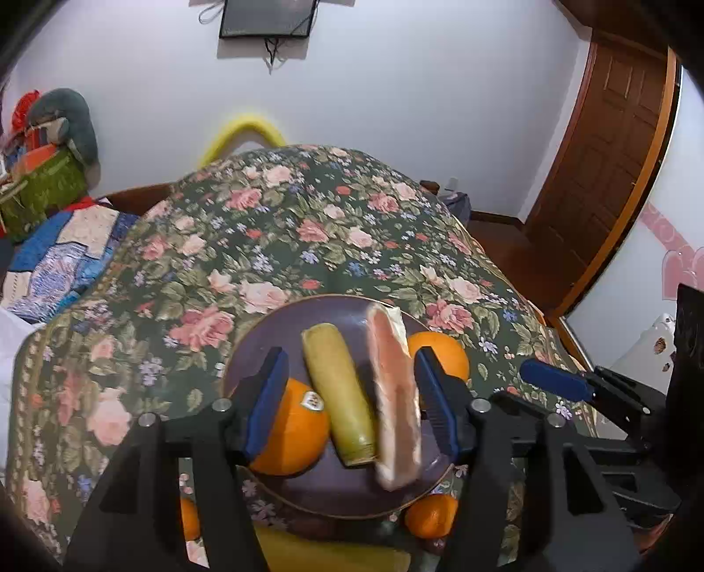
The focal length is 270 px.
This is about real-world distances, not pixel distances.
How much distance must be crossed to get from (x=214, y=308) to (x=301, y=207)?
224mm

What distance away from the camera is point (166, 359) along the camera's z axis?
18.5cm

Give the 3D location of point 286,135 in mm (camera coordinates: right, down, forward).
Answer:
(-329, -740, 1175)

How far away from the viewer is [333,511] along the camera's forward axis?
12.7 cm

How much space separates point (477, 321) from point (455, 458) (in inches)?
9.92

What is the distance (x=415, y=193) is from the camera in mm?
541

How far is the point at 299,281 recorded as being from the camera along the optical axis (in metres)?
0.310

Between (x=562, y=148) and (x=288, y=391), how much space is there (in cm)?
233.3

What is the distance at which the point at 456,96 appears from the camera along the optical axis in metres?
1.186

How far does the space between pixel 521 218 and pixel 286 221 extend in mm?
2302

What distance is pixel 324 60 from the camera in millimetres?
935

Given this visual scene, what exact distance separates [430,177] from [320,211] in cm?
138.7

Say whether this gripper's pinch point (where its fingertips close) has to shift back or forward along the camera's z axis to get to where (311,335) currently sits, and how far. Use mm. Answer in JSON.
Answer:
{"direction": "forward", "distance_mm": 73}

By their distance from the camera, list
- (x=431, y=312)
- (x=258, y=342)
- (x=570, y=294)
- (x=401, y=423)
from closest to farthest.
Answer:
(x=401, y=423)
(x=258, y=342)
(x=431, y=312)
(x=570, y=294)

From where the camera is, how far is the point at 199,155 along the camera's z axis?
1.088m

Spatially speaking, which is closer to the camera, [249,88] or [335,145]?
[249,88]

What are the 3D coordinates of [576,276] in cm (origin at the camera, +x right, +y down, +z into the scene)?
(162.2, -5.1, 147.0)

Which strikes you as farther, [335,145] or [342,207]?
[335,145]

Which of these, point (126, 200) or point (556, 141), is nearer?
point (126, 200)

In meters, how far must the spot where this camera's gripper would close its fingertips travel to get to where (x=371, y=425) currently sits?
0.062

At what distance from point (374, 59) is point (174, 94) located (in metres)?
0.971

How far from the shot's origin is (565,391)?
0.128 m

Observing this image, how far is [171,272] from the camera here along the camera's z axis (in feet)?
0.976

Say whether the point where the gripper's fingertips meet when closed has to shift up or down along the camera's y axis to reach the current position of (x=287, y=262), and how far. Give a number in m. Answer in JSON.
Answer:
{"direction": "up", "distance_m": 0.062}

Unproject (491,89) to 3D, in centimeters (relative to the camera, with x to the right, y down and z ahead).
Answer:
(84.3, -118.1, 116.3)

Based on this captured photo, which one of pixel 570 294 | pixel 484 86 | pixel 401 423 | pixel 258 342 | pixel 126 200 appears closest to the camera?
pixel 401 423

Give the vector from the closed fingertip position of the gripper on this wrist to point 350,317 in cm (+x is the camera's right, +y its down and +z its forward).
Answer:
(-0.2, -0.4, 12.1)
